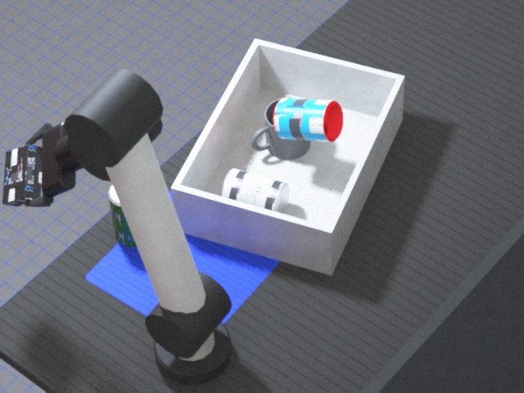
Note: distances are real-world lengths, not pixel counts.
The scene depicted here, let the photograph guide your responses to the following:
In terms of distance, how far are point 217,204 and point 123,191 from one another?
407 mm

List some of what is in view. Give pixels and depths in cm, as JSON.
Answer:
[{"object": "can", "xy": [308, 119], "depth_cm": 275.1}]

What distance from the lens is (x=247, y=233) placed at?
2.732 m

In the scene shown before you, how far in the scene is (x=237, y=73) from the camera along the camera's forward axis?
2897 mm

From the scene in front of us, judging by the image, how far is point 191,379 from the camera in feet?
8.446

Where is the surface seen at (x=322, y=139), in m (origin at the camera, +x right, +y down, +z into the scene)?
(0.108, -0.102, 2.763)

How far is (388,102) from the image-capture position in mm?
2834

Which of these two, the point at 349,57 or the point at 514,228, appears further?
the point at 349,57

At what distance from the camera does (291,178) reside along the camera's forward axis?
113.27 inches

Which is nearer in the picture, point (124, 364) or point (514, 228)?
point (514, 228)

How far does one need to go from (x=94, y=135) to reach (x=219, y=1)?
2.325 metres

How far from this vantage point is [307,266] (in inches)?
107.76

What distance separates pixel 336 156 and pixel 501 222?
337mm

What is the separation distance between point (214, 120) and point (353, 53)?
16.16 inches

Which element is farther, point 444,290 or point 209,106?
point 209,106

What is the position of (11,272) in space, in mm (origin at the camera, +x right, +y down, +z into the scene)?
(-629, 190, 3870)

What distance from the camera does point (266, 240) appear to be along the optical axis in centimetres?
272.6

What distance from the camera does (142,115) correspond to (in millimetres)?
2238
